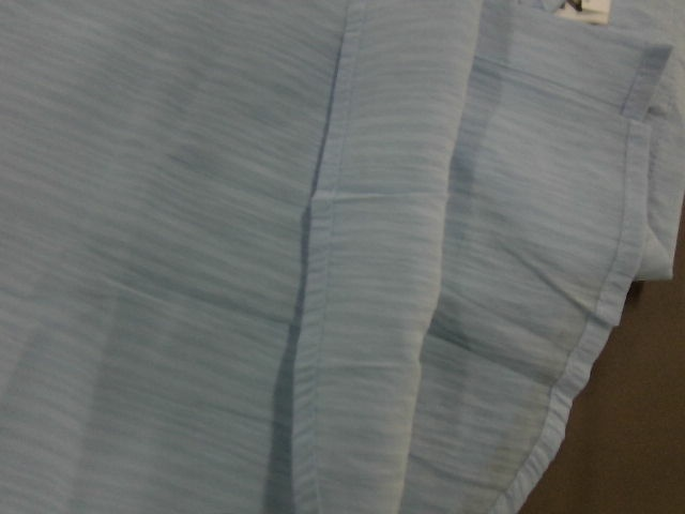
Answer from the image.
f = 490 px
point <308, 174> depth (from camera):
7 in
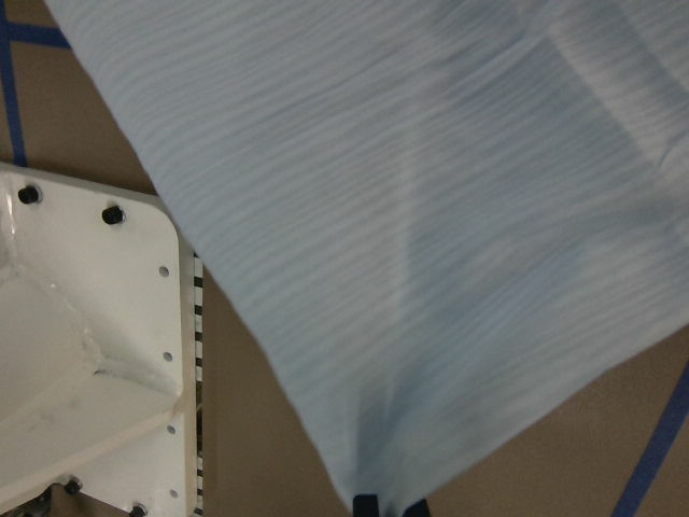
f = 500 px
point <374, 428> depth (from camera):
8 in
